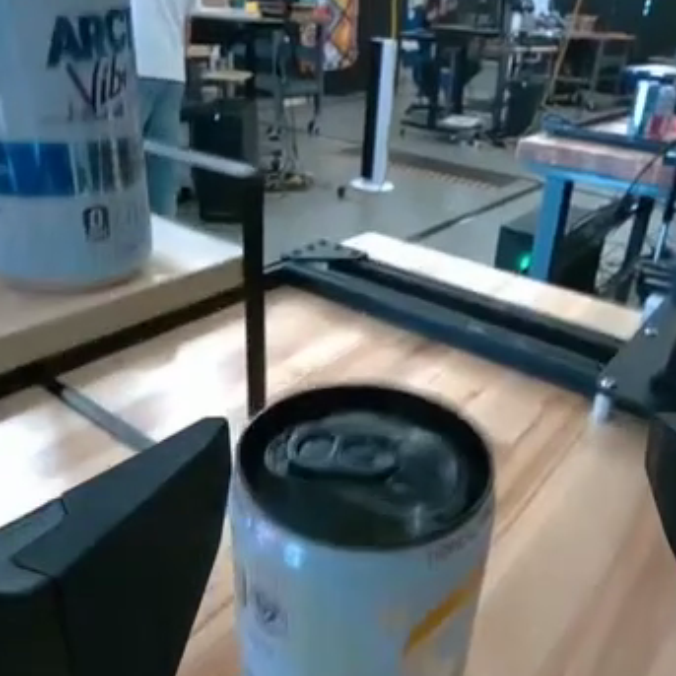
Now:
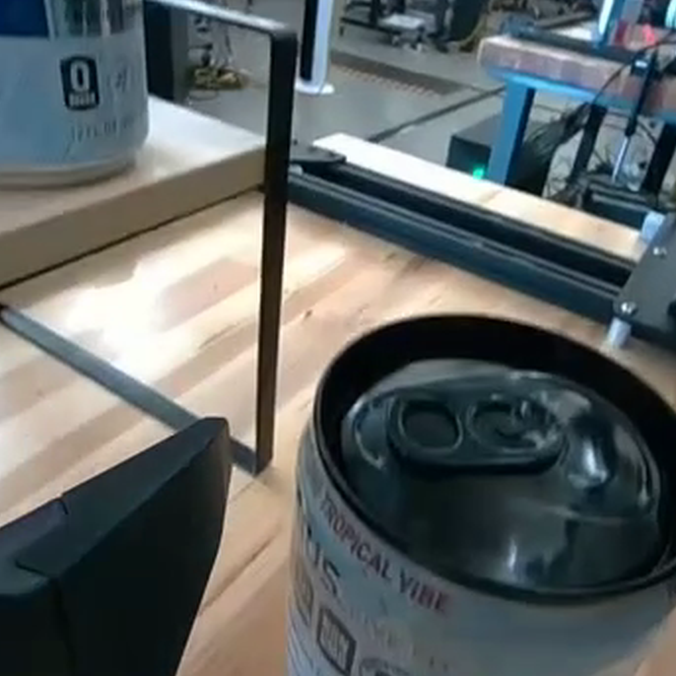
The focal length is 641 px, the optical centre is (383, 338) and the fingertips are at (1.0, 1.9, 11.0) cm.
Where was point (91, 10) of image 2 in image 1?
[106, 173]
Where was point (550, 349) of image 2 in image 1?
[410, 406]
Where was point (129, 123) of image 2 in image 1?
[134, 246]
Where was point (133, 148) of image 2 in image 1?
[138, 263]
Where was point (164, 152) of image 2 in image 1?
[163, 264]
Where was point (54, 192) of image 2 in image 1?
[78, 296]
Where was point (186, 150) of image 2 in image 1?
[181, 262]
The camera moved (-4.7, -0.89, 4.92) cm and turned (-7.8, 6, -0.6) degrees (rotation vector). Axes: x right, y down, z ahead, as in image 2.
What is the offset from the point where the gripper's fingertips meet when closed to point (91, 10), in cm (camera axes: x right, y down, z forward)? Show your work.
In image 1: (106, 173)
Lens distortion: small
With the camera's turn undone = (106, 173) rotated by (7.8, -6, 0.6) degrees = (9, 60)
Shift in x = 9 − 91 = -82 px
Pixels from centre = 9 − 383 = -374 px
Depth = (focal length × move right − pixels from centre × move ahead) ÷ shift = (641 × (-4.7) − (-374) × 4.92) ÷ (-82) = (-3012.7 − (-1840.08)) ÷ (-82) = -1172.62 ÷ (-82) = 14.3 cm
Right of the camera = (x − centre x) × depth ÷ focal length = (91 − 383) × 14.3 ÷ 641 = -6.5 cm
Down from the camera = (y − centre y) × depth ÷ focal length = (10 − 338) × 14.3 ÷ 641 = -7.3 cm
From the fingertips = (right, down, depth) − fingertips = (-6.5, -7.3, 14.3) − (1.0, 1.9, 11.0) = (-7.5, -9.2, 3.3) cm
Between the fingers? no
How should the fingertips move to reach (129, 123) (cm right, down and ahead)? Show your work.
In image 1: (134, 246)
Lens distortion: small
With the camera's turn undone = (134, 246) rotated by (7.8, -6, 0.6) degrees = (45, 144)
Shift in x = 45 − 129 = -84 px
Pixels from centre = 45 − 383 = -338 px
Depth = (focal length × move right − pixels from centre × move ahead) ÷ shift = (641 × (-4.7) − (-338) × 4.92) ÷ (-84) = (-3012.7 − (-1662.96)) ÷ (-84) = -1349.74 ÷ (-84) = 16.1 cm
Right of the camera = (x − centre x) × depth ÷ focal length = (129 − 383) × 16.1 ÷ 641 = -6.4 cm
Down from the camera = (y − centre y) × depth ÷ focal length = (123 − 338) × 16.1 ÷ 641 = -5.4 cm
From the fingertips = (right, down, depth) − fingertips = (-6.4, -5.4, 16.1) − (1.0, 1.9, 11.0) = (-7.4, -7.3, 5.1) cm
Between the fingers? no
